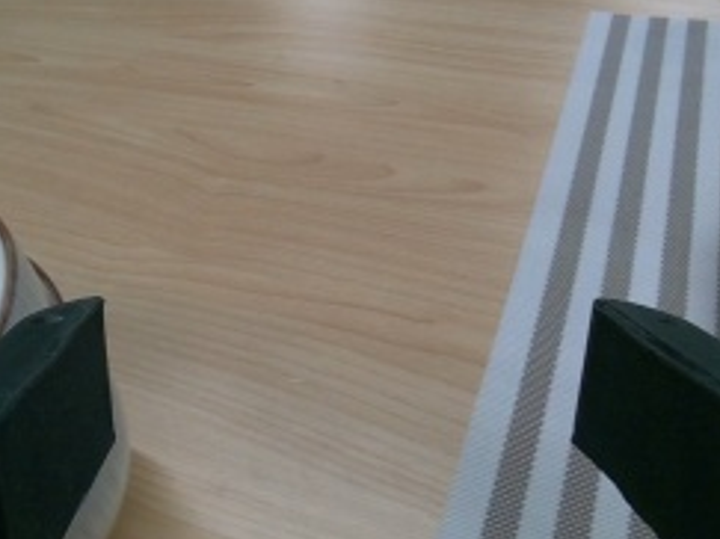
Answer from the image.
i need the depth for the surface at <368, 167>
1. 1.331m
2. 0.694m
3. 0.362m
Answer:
3. 0.362m
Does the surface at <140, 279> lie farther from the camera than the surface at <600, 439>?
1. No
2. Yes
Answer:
2. Yes
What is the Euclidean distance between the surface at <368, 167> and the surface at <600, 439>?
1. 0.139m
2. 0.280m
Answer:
2. 0.280m
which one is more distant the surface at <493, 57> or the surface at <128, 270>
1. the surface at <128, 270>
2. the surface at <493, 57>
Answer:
2. the surface at <493, 57>
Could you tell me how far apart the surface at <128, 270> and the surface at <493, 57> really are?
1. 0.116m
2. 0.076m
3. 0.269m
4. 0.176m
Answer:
3. 0.269m
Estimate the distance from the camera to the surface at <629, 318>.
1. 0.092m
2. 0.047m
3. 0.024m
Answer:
1. 0.092m
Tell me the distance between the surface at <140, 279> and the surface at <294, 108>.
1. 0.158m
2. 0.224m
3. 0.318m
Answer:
1. 0.158m
